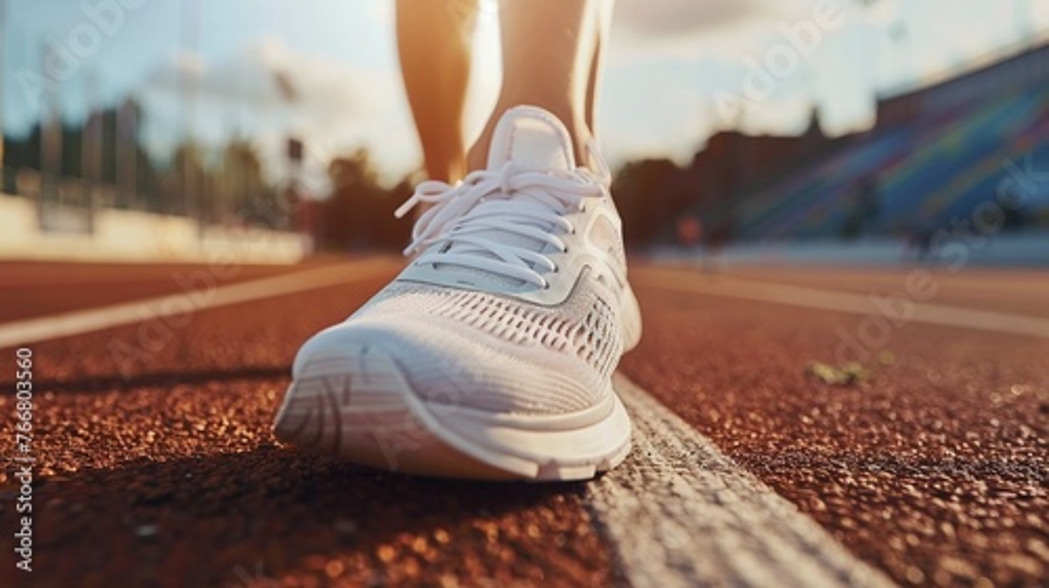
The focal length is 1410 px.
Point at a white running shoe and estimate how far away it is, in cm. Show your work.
Position in the image: (485, 330)
Edges: (380, 465), (607, 171)
Apparent size = √((607 − 380)² + (465 − 171)²) = 371 px
Real size ≈ 12.5 cm
Distance from the camera = focal length × real size / apparent size = 1410 × 12.5 / 371 = 47.5 cm
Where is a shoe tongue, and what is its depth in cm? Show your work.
Position in the image: (527, 156)
Edges: (481, 284), (544, 110)
Apparent size = √((544 − 481)² + (284 − 110)²) = 185 px
Real size ≈ 7.3 cm
Distance from the camera = focal length × real size / apparent size = 1410 × 7.3 / 185 = 55.6 cm
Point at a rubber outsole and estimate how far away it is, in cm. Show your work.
Position in the image: (433, 433)
Edges: (286, 400), (622, 458)
Apparent size = √((622 − 286)² + (458 − 400)²) = 341 px
Real size ≈ 10.5 cm
Distance from the camera = focal length × real size / apparent size = 1410 × 10.5 / 341 = 43.4 cm
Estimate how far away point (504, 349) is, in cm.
46.8
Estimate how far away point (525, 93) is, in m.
0.576
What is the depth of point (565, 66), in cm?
58.2
